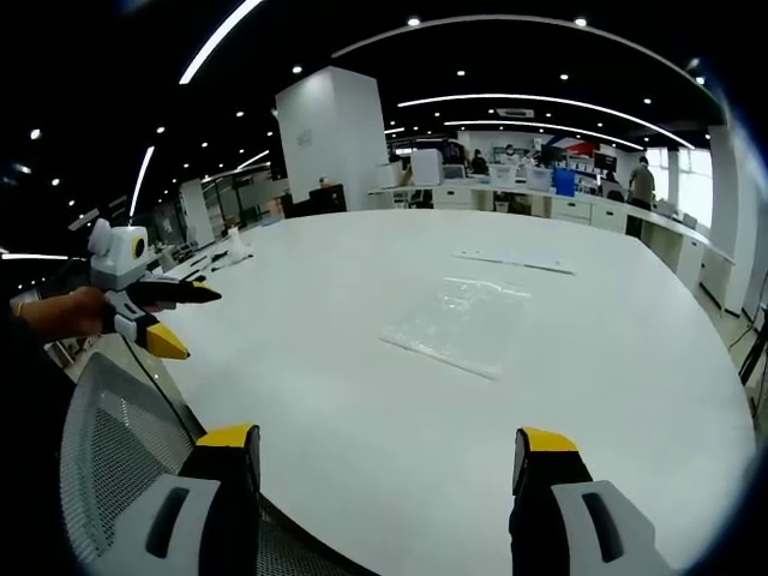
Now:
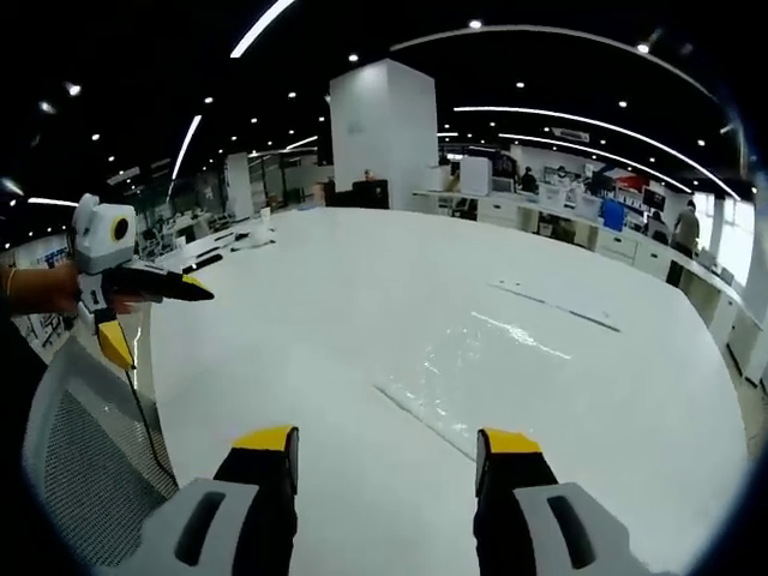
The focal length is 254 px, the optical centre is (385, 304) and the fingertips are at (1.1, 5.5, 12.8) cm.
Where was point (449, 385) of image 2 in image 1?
[437, 328]
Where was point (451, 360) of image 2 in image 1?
[434, 312]
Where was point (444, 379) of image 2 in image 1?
[432, 325]
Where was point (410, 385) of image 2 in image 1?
[407, 332]
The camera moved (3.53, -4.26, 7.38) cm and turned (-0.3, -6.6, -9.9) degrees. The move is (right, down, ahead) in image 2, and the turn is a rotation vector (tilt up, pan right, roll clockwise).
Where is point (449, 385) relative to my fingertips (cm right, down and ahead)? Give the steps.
Same point in image 1: (437, 328)
Lens distortion: too large to triangulate
Estimated depth ≈ 26.7 cm
Right of the camera ≈ 7.2 cm
Down from the camera ≈ 9.0 cm
Offset = (right, down, depth) - fingertips = (7.2, 9.0, 26.7) - (1.1, 5.5, 12.8) = (6.1, 3.5, 13.9) cm
Is that point where the fingertips would close? no
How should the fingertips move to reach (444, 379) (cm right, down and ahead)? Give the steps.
Same point in image 1: (432, 325)
Lens distortion: too large to triangulate
Estimated depth ≈ 27.4 cm
Right of the camera ≈ 6.7 cm
Down from the camera ≈ 8.5 cm
Offset = (right, down, depth) - fingertips = (6.7, 8.5, 27.4) - (1.1, 5.5, 12.8) = (5.6, 3.0, 14.6) cm
Is that point where the fingertips would close? no
